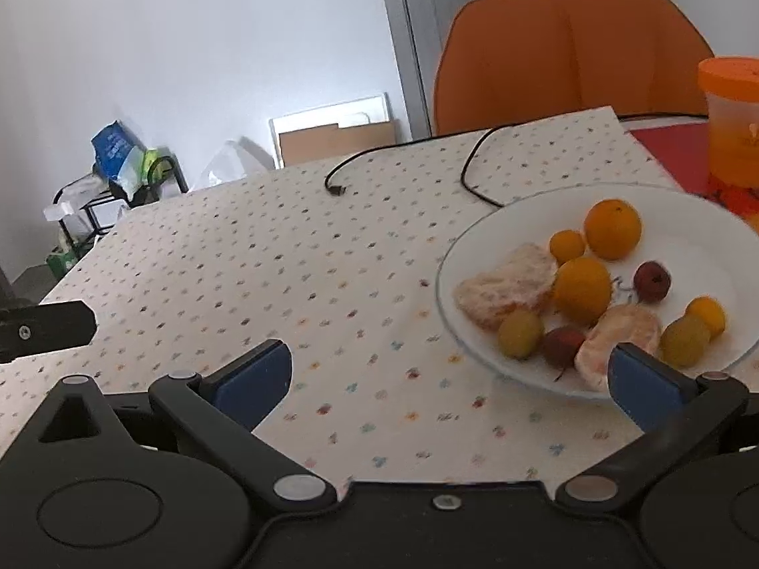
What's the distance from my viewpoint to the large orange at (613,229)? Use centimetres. Its depth is about 31.3 cm.
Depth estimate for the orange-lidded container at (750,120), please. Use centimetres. 35.9 cm.
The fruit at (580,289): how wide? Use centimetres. Maybe 3.6 cm.
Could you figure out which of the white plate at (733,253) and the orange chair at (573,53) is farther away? That would be the orange chair.
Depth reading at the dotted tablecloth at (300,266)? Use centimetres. Roughly 39.7 cm from the viewpoint.
